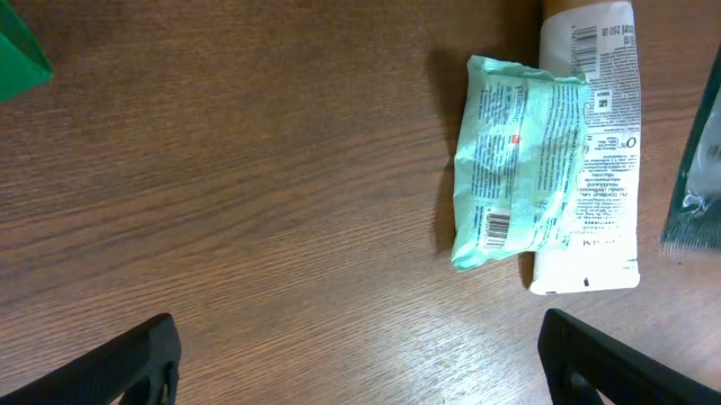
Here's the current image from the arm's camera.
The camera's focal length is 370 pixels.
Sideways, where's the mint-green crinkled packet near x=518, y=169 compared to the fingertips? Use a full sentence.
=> Laterally, the mint-green crinkled packet near x=518, y=169 lies away from the gripper tips by 9.3 centimetres to the right.
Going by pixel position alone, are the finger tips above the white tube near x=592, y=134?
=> No.
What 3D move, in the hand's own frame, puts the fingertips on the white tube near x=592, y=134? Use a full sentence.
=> For the tool tip to get to the white tube near x=592, y=134, move it 14.4 centimetres to the right, 1.1 centimetres up and 15.2 centimetres forward.
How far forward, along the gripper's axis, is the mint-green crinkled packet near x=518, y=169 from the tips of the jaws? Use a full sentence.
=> Ignoring sideways offset, the mint-green crinkled packet near x=518, y=169 is ahead of the fingertips along the gripper's pointing direction by 13.1 centimetres.
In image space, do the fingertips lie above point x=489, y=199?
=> No.
